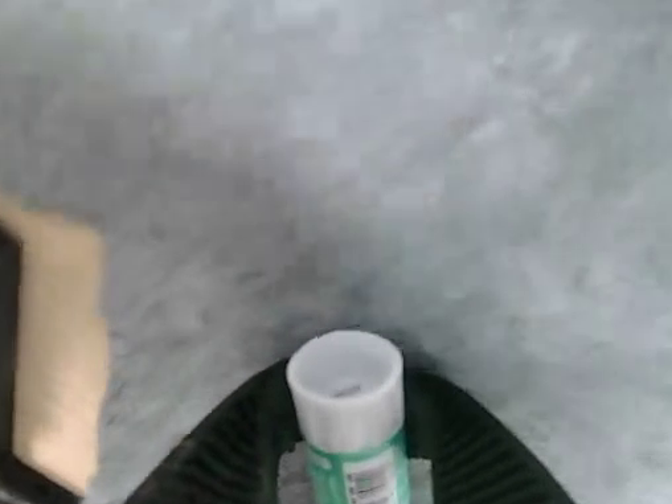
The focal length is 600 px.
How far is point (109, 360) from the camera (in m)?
0.13
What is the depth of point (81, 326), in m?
0.12
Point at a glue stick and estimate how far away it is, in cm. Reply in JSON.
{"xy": [344, 376], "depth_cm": 11.0}
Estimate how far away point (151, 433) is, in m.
0.14
